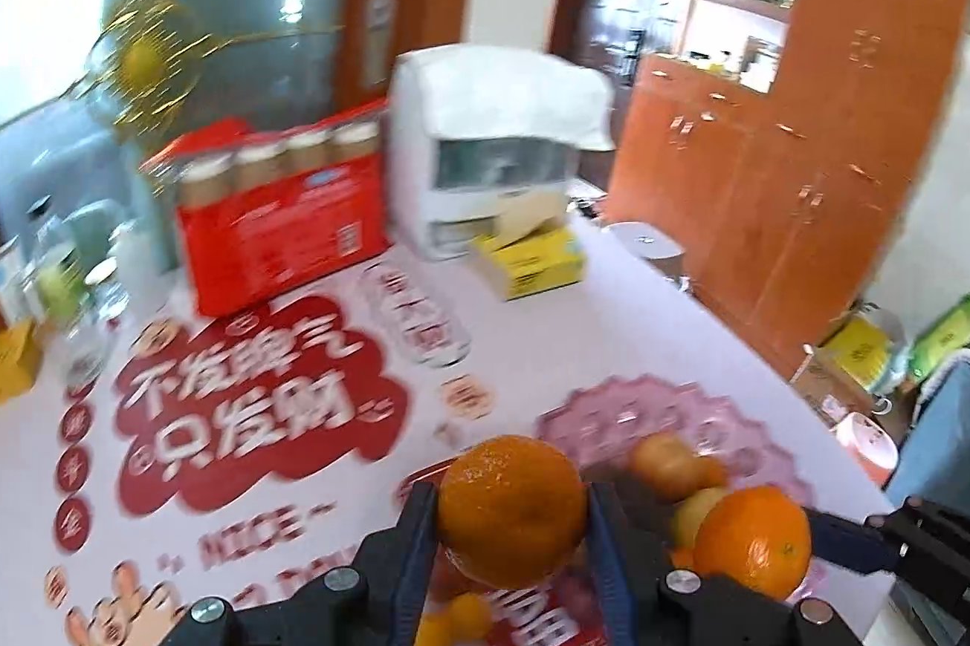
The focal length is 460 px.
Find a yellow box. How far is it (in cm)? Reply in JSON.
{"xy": [546, 259], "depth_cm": 58.6}
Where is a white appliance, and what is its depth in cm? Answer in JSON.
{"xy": [489, 128], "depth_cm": 49.0}
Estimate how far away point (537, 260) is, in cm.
58.2
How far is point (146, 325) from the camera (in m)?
0.47
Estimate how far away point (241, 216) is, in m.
0.43
